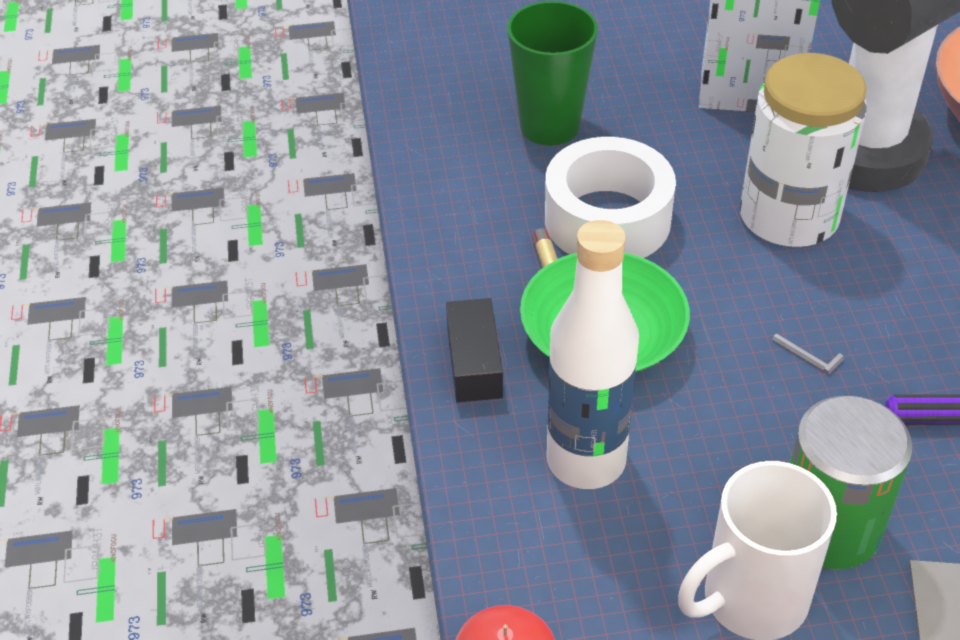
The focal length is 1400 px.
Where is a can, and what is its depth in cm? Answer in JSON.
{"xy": [854, 470], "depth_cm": 90.5}
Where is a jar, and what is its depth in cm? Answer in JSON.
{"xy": [803, 149], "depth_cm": 111.4}
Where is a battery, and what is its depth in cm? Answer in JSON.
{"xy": [544, 246], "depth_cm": 118.5}
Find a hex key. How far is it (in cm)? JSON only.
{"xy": [808, 356], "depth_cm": 110.9}
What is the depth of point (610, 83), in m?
1.355
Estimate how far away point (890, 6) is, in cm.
111.0
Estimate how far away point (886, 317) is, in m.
1.143
